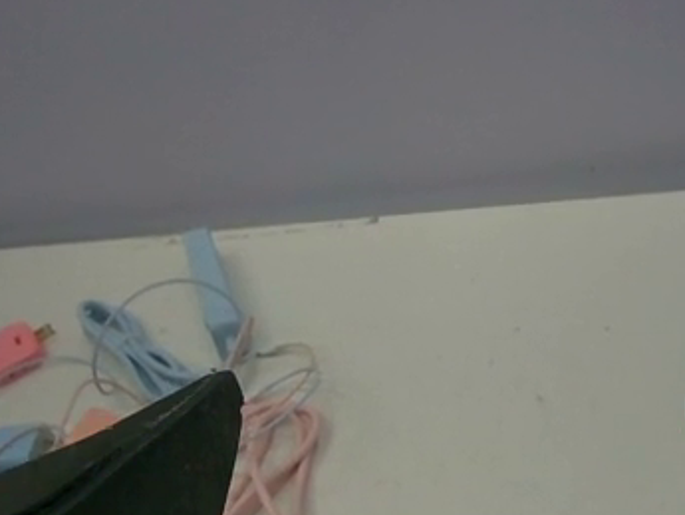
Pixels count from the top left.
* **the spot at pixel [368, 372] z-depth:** 66.3 centimetres
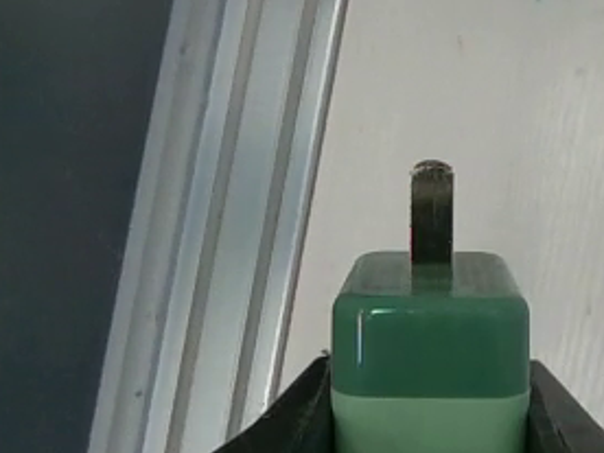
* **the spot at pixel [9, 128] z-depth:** 46.6 centimetres
